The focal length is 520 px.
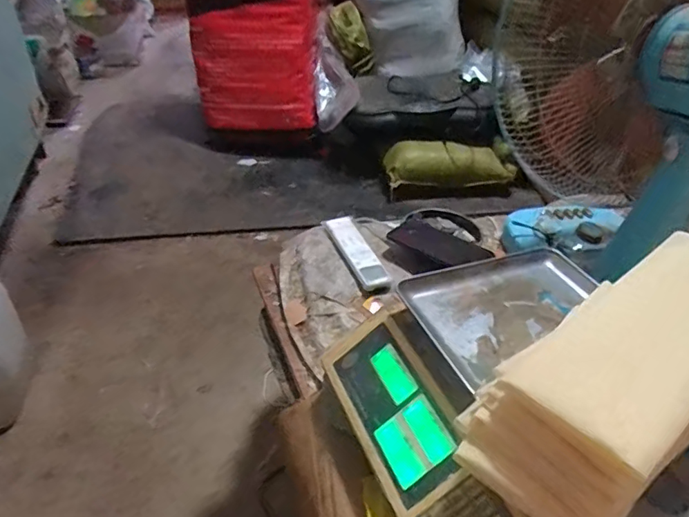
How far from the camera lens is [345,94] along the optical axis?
1.84 m

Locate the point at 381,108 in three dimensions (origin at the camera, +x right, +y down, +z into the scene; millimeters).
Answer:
(126, -514, 1779)

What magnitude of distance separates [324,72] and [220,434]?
128.8 cm

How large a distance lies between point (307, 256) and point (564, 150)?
0.41m

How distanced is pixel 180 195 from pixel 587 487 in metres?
1.58

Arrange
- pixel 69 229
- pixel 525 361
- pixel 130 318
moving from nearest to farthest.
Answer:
1. pixel 525 361
2. pixel 130 318
3. pixel 69 229

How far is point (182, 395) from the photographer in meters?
1.14

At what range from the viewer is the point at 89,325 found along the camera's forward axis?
1.27 meters

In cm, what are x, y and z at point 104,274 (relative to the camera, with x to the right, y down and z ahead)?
(-64.3, 4.4, 141.3)

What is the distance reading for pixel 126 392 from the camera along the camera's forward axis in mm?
1138

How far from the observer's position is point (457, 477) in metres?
0.45

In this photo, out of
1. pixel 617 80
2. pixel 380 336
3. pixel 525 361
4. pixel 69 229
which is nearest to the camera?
pixel 525 361

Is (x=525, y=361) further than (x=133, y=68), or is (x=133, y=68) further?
(x=133, y=68)

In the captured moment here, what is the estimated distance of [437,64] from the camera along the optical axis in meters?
1.90

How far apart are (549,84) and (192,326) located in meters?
0.99

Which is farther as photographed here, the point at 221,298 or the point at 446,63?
the point at 446,63

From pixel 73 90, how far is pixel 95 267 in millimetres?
1329

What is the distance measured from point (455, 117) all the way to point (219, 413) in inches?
45.86

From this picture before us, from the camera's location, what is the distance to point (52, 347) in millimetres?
1206

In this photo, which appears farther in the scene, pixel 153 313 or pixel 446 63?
pixel 446 63

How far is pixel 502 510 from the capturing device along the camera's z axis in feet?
1.34

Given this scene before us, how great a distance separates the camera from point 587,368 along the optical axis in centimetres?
37.5

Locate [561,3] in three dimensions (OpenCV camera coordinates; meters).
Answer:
(0.274, -0.323, 0.647)
